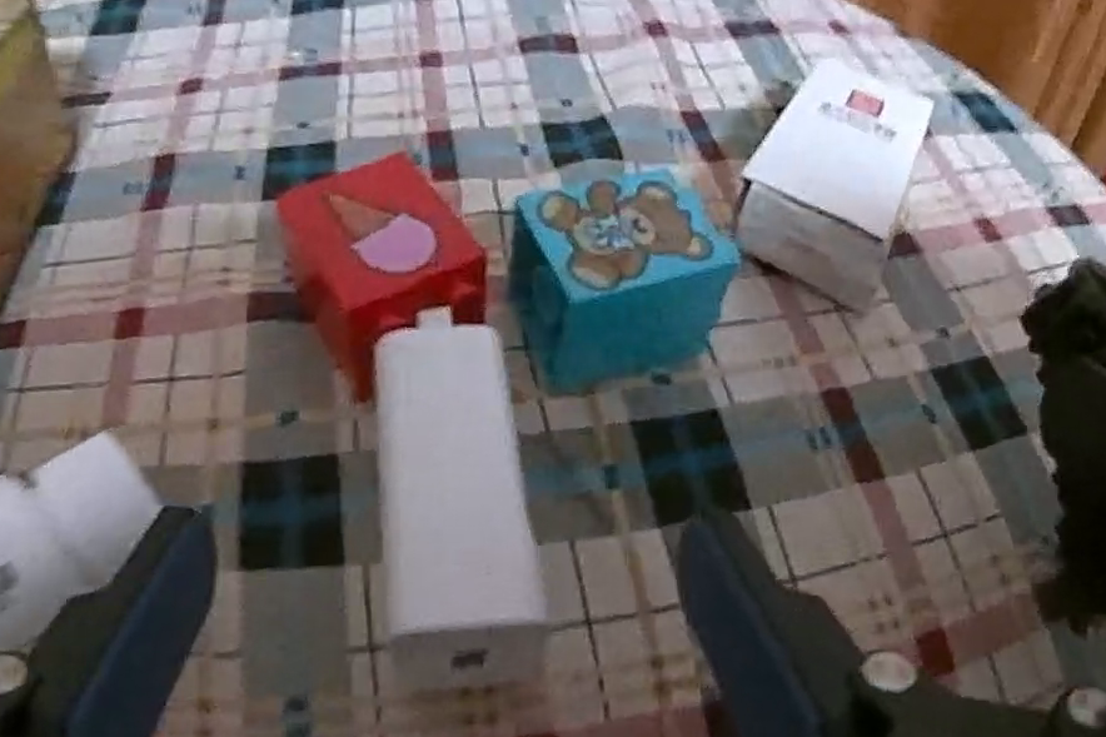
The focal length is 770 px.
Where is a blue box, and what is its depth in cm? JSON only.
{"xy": [623, 269], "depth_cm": 14.6}
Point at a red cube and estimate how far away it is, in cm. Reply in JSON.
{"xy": [379, 252], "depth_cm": 15.0}
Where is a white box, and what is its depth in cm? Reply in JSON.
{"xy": [831, 167], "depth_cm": 17.5}
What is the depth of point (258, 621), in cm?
13.2
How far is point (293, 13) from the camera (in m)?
0.27
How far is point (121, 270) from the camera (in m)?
0.19
